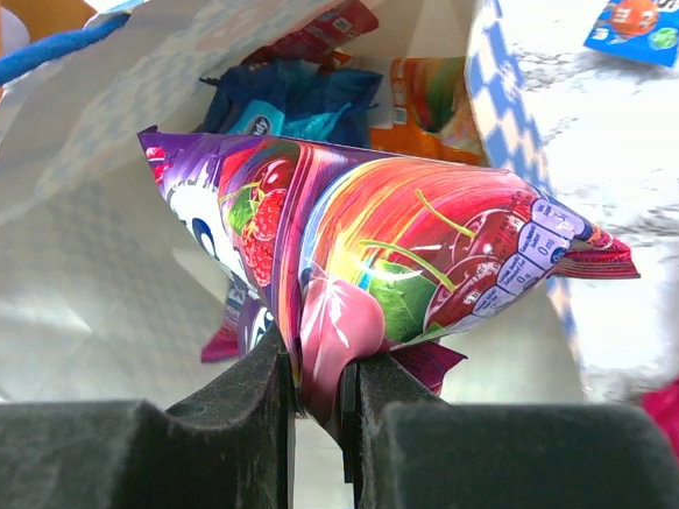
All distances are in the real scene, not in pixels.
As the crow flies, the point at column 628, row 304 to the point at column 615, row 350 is 1.3 in.
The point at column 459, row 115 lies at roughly 12.0 in from the camera.
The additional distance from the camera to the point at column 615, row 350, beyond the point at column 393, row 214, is 8.6 in.
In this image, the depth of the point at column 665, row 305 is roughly 12.4 in.
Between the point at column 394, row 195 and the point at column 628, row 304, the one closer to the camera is the point at column 394, row 195.
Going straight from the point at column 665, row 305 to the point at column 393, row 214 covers 12.1 in.
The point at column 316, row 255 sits 4.3 in from the camera.
